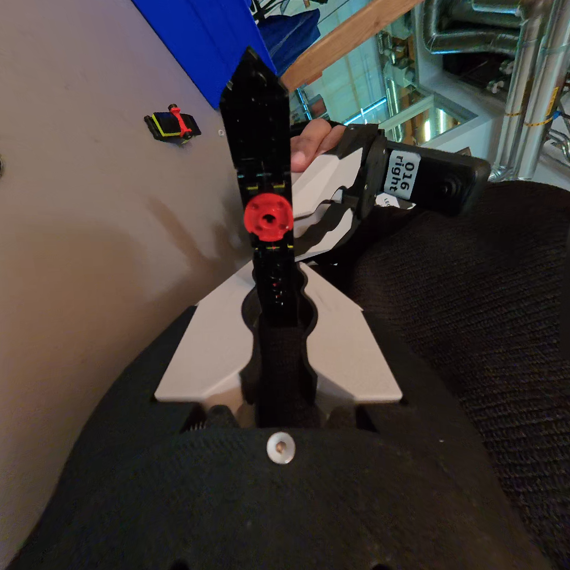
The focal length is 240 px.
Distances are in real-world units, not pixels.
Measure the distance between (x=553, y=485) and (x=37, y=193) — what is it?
0.995ft

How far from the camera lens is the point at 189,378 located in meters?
0.07

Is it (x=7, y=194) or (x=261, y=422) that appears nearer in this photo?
(x=7, y=194)

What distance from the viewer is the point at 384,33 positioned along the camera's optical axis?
4.39 m

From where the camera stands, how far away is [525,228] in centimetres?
22.4

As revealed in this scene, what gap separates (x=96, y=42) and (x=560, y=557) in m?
0.43

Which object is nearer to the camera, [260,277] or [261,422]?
[260,277]

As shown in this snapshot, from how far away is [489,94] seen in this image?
260.8cm

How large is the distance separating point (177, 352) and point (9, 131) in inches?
5.02

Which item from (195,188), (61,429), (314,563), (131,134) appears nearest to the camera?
(314,563)

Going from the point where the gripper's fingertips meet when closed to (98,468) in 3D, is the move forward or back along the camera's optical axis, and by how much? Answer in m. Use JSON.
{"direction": "back", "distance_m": 0.102}

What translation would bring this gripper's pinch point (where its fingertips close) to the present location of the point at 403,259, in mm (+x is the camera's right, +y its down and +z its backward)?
(130, -14, -111)

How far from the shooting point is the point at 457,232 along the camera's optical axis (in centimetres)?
25.5

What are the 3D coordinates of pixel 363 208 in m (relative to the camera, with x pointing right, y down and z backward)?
(0.073, -0.071, -0.222)

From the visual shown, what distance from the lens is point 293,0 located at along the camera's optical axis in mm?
3106

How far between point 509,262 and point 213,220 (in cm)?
27.5

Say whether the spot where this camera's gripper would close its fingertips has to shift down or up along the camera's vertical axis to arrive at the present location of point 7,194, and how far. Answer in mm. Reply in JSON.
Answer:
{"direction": "up", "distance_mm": 22}

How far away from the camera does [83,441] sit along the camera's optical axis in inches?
2.14

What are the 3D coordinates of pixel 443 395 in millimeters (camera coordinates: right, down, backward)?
(43, 30, -64)

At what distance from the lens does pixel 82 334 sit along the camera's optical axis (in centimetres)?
10.2

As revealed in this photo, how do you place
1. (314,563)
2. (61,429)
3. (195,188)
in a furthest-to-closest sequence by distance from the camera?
(195,188) > (61,429) > (314,563)

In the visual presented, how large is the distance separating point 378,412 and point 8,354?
0.12m

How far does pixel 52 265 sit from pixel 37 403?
0.05 m

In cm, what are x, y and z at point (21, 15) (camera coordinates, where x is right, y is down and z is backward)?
(-14.3, -14.6, -13.0)

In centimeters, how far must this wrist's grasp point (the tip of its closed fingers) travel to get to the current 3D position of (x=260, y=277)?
5.3

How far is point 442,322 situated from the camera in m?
0.21

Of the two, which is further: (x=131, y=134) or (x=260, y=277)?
(x=131, y=134)
